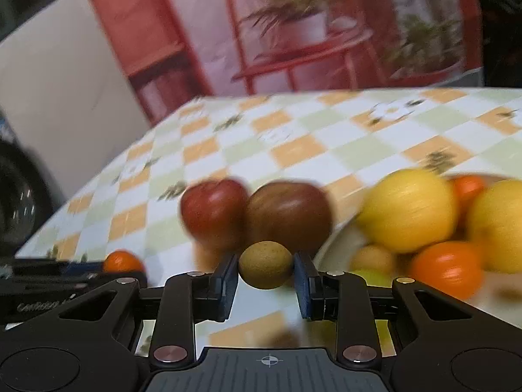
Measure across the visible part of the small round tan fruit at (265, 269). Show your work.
Real span ≈ 2.1 cm
Edges: (265, 241), (265, 289)
Apparent span = 289 - 241 = 48 px
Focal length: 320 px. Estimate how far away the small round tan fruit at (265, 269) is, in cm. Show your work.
Distance = focal length × real span / apparent span = 320 × 2.1 / 48 = 14.0 cm
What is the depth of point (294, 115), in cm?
45.9
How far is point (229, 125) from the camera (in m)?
0.50
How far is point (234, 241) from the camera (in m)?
0.24
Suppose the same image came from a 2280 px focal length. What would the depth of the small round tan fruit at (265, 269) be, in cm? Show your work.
Distance = focal length × real span / apparent span = 2280 × 2.1 / 48 = 99.8 cm
